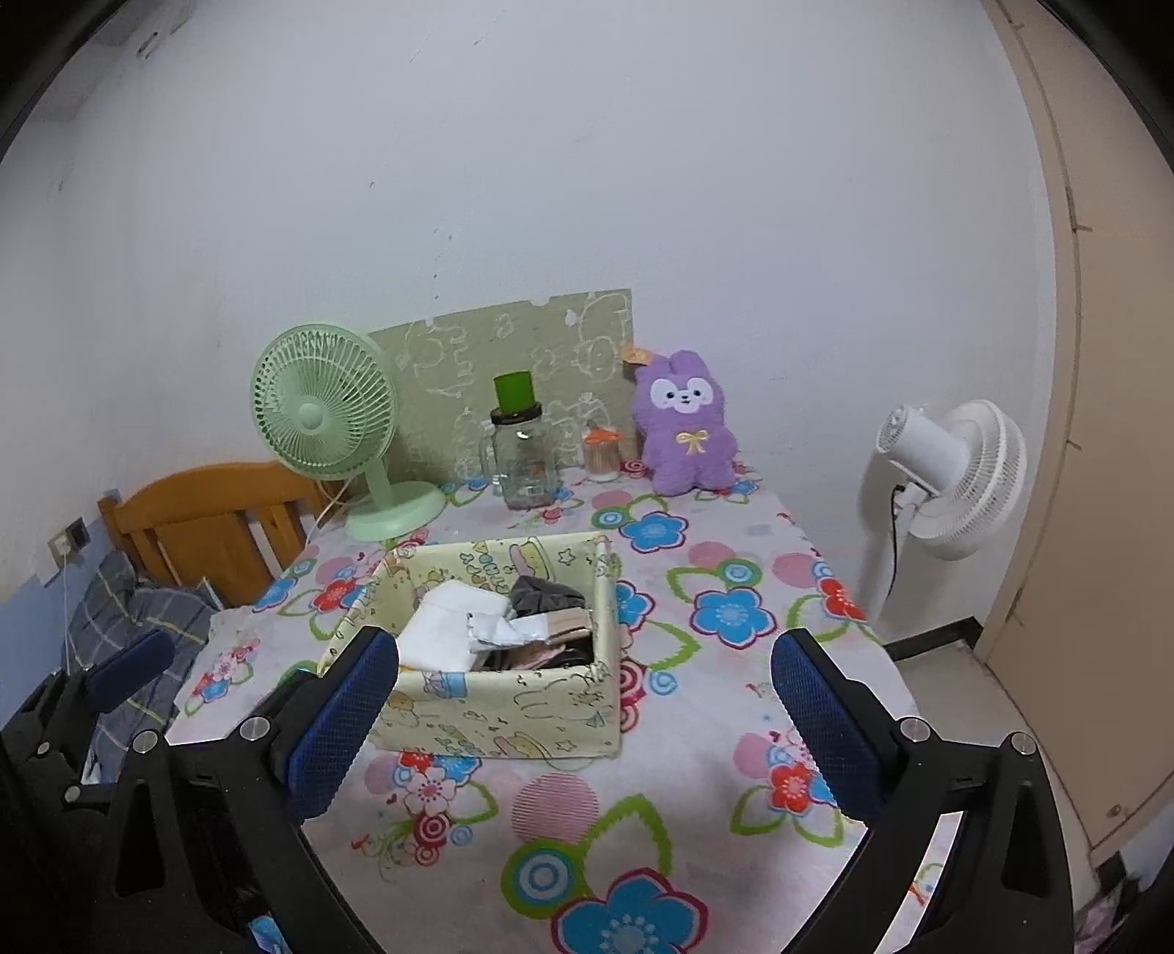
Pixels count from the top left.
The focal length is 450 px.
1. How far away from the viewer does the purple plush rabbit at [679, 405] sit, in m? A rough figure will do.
I'd estimate 0.61 m.
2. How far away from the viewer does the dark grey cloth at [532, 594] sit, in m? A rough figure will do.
I'd estimate 0.34 m.
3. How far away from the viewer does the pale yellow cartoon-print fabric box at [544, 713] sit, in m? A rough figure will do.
I'd estimate 0.25 m.
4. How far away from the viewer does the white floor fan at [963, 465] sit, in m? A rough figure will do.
I'd estimate 0.54 m.
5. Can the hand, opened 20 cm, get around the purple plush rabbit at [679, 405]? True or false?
true
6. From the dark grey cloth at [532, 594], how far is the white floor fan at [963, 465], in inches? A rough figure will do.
My estimate is 27 in.
